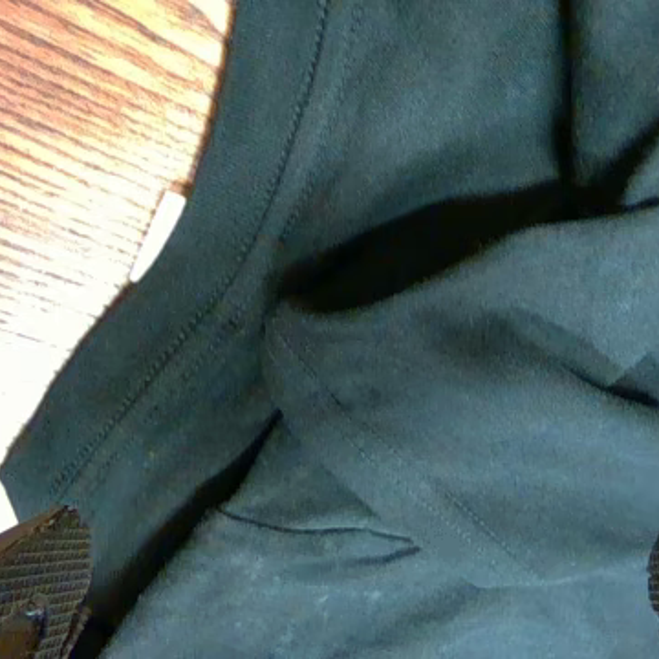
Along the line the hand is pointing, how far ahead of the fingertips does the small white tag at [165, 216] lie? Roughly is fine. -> The along-axis distance from the fingertips to the small white tag at [165, 216] works out to 8 centimeters.
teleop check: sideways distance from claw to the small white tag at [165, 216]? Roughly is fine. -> The off-center distance of the small white tag at [165, 216] from the gripper centerline is 5 centimeters left.
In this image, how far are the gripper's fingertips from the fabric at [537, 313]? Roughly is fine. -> Measured from the fingertips, the fabric at [537, 313] is 8 centimeters away.
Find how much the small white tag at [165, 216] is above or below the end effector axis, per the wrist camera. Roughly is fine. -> In the end effector frame, the vertical misalignment between the approach axis and the small white tag at [165, 216] is 3 centimeters up.
